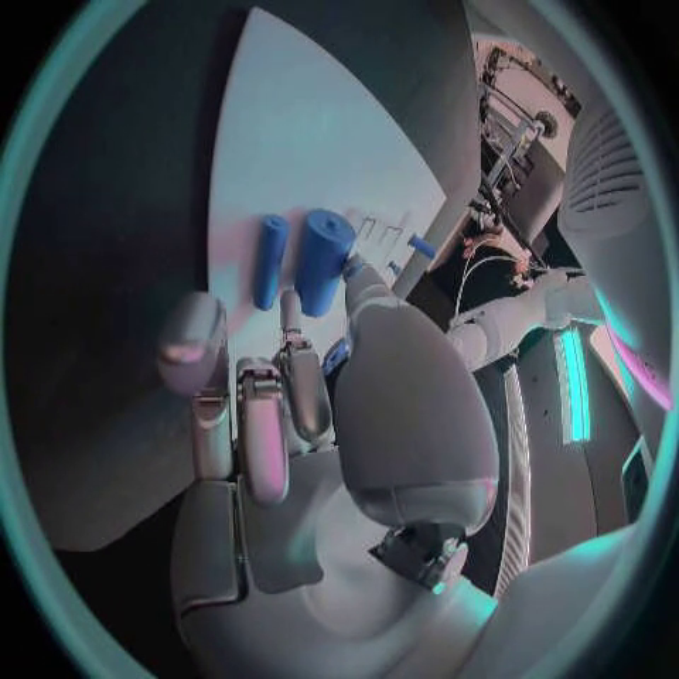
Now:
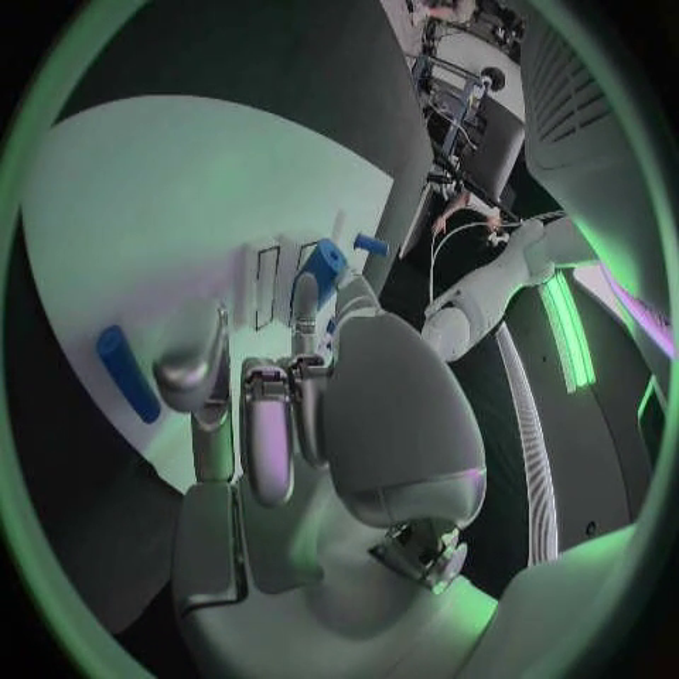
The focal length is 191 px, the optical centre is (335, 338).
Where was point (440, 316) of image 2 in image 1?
[463, 328]
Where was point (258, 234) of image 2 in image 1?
[361, 204]
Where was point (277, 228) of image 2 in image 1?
[372, 206]
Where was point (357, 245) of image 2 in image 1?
[410, 242]
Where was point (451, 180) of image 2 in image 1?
[491, 211]
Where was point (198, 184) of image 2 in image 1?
[345, 148]
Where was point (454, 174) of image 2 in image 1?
[494, 207]
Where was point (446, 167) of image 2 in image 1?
[487, 197]
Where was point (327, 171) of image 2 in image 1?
[410, 176]
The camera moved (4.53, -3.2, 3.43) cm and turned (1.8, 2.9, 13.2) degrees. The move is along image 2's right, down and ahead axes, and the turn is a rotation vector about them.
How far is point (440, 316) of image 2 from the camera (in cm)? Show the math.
Match in image 1: (463, 328)
Lens distortion: too large to triangulate
Estimated depth ≈ 33.3 cm
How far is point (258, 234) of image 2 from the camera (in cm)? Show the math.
Match in image 1: (361, 204)
Lens distortion: too large to triangulate
Estimated depth ≈ 11.5 cm
